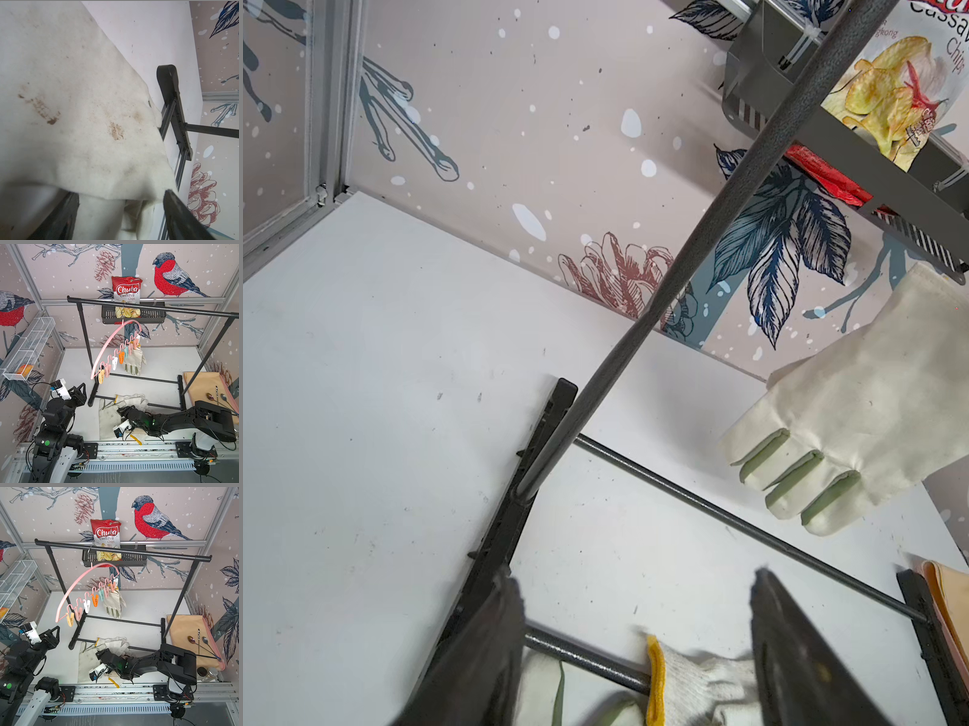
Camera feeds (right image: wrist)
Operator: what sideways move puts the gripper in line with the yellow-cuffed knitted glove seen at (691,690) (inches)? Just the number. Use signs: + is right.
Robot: 1.9
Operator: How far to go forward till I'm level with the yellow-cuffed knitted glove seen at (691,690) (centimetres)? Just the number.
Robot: 12.3
